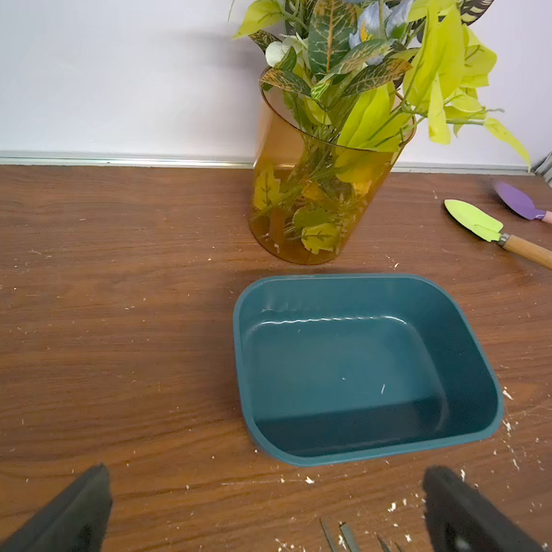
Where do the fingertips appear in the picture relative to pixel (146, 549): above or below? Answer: above
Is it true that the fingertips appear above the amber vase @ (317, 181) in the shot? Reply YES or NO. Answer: NO
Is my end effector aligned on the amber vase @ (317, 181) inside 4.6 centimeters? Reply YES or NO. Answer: NO
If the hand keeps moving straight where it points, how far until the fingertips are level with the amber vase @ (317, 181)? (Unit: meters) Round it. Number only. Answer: 0.29
